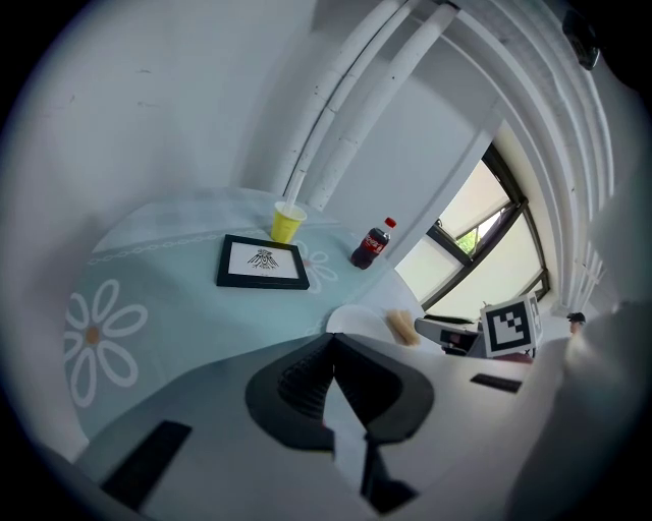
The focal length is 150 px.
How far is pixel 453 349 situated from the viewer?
0.18 metres

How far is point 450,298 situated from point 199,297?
2.19 meters

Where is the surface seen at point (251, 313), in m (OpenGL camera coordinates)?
(-0.107, -0.077, -0.195)

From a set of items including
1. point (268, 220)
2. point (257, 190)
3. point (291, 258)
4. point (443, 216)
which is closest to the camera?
point (291, 258)

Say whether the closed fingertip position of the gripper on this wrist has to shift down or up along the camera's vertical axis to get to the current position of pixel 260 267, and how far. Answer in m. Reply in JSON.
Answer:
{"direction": "up", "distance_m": 0.040}

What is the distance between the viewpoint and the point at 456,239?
1.41m

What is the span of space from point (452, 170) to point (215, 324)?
1.11 metres

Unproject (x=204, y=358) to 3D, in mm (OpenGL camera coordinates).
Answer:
(-137, -111, -126)

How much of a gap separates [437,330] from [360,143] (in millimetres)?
623

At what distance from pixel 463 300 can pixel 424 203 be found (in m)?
1.64

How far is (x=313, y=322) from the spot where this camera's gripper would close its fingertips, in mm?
139

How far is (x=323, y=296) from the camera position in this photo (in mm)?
287

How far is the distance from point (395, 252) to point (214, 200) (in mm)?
956

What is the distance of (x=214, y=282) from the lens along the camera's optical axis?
0.646ft

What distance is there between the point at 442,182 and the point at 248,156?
40.92 inches

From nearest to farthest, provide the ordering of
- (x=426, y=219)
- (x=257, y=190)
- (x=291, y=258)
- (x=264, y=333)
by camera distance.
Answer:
(x=264, y=333) → (x=291, y=258) → (x=257, y=190) → (x=426, y=219)

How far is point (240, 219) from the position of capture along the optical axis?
333 mm

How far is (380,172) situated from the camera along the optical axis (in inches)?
27.94

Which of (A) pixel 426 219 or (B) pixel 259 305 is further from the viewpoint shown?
(A) pixel 426 219

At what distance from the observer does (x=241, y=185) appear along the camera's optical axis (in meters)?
0.73

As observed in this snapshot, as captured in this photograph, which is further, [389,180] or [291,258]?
[389,180]

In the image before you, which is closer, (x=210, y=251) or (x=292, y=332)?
(x=292, y=332)

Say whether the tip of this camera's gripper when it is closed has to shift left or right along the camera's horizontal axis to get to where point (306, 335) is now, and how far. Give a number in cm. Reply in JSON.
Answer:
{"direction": "left", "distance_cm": 4.0}

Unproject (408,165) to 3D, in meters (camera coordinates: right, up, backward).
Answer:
(0.410, 0.484, -0.670)

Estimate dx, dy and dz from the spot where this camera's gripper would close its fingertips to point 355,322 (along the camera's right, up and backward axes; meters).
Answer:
(0.042, -0.064, -0.162)

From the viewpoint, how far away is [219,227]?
0.28 meters

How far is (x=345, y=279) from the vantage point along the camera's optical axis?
36.4 centimetres
